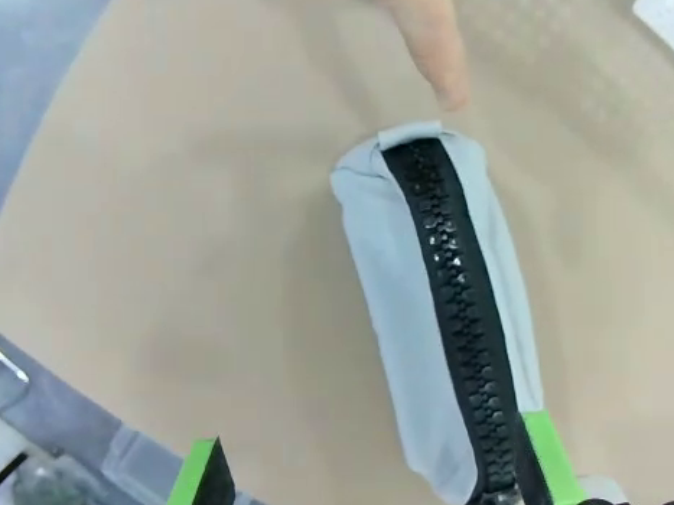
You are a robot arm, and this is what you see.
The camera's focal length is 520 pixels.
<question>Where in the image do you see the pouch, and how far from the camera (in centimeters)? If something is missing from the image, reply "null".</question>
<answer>(445, 318), 22.8 cm</answer>
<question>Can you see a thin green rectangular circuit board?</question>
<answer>No</answer>
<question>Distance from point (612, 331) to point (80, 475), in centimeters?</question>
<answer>Point (80, 475) and point (612, 331) are 142.1 cm apart.</answer>
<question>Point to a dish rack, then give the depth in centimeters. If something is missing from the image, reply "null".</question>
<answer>null</answer>
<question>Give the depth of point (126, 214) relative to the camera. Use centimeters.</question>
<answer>Point (126, 214) has a depth from the camera of 31.0 cm.</answer>
